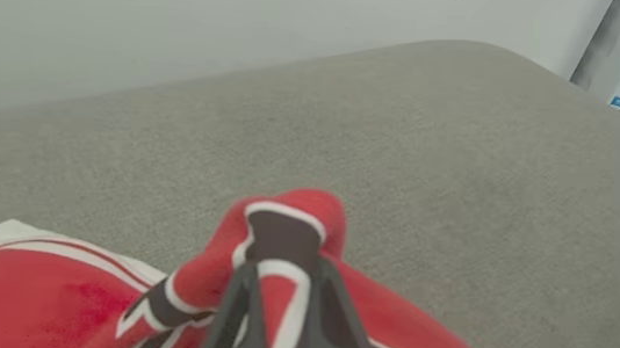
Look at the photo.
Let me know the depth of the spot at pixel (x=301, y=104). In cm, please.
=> 41
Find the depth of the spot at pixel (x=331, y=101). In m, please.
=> 0.43
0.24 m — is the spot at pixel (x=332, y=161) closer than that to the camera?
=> nope
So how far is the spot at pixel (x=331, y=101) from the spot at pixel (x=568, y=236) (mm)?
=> 188
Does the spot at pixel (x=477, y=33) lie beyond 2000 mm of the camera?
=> nope
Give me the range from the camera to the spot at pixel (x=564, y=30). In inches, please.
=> 42
